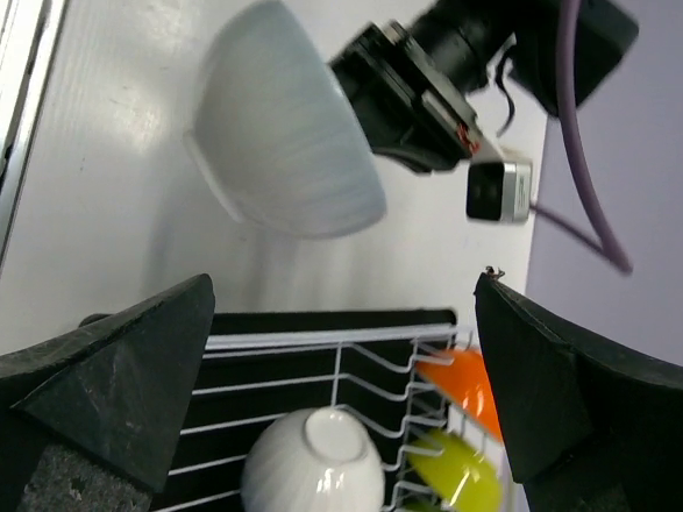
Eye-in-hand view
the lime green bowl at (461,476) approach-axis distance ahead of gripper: 17 mm
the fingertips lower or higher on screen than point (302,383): higher
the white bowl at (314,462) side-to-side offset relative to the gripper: 26 mm left
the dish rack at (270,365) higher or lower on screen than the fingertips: lower
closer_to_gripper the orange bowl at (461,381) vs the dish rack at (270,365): the dish rack
